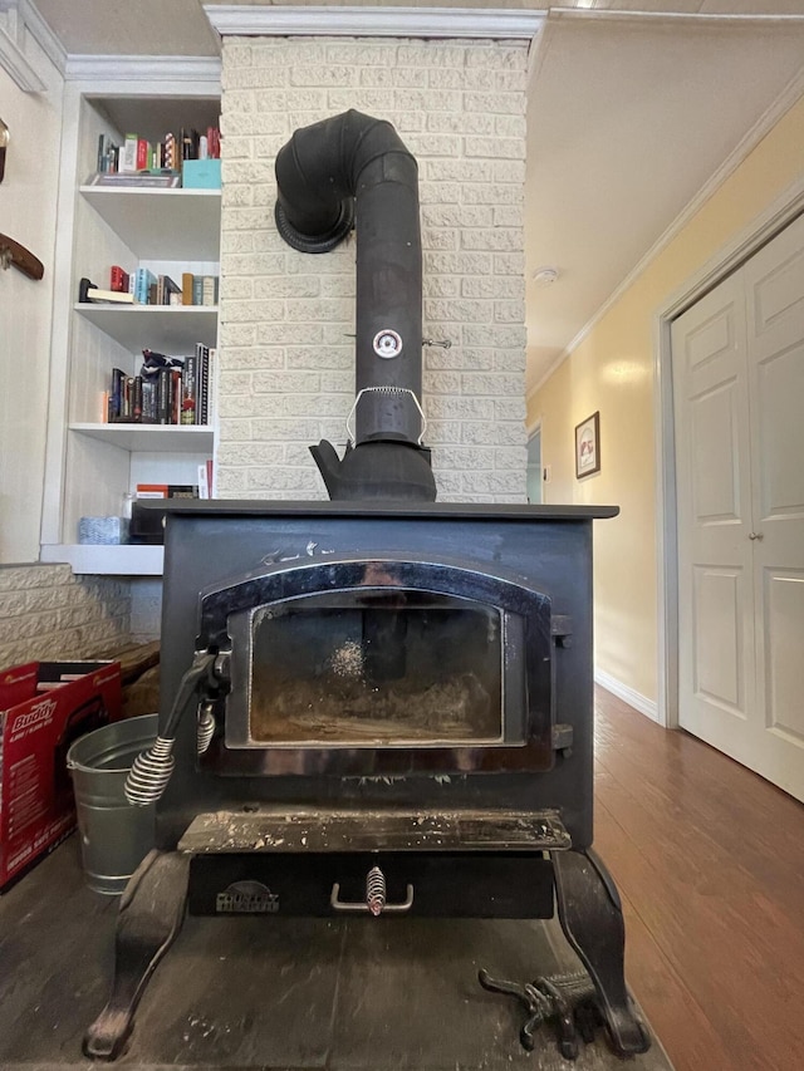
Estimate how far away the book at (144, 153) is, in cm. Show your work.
Endpoints: (142, 138), (142, 172)
Physical size ≈ 12.1 cm
Apparent size = 172 − 138 = 34 px
Focal length ≈ 480 px
Depth = focal length × physical size ÷ apparent size = 480 × 12.1 ÷ 34 = 170.8 cm
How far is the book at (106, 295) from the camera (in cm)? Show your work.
Endpoints: (78, 293), (133, 295)
Physical size ≈ 19.0 cm
Apparent size = √((133 − 78)² + (295 − 293)²) = 55 px
Depth = focal length × physical size ÷ apparent size = 480 × 19.0 ÷ 55 = 165.8 cm
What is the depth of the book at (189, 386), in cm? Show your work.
Endpoints: (188, 356), (188, 425)
Physical size ≈ 25.3 cm
Apparent size = 425 − 356 = 69 px
Depth = focal length × physical size ÷ apparent size = 480 × 25.3 ÷ 69 = 176.0 cm
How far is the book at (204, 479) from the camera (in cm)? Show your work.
Endpoints: (207, 460), (206, 499)
Physical size ≈ 13.9 cm
Apparent size = √((207 − 206)² + (499 − 460)²) = 39 px
Depth = focal length × physical size ÷ apparent size = 480 × 13.9 ÷ 39 = 171.1 cm
